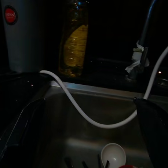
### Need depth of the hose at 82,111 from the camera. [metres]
0.434

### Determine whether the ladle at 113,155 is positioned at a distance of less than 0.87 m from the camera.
yes

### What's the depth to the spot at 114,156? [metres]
0.461

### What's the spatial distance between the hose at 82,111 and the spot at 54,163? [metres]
0.172

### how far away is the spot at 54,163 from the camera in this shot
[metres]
0.436

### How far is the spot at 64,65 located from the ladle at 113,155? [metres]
0.323

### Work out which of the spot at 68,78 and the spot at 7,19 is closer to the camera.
spot at 7,19

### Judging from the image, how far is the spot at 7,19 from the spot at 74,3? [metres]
0.193

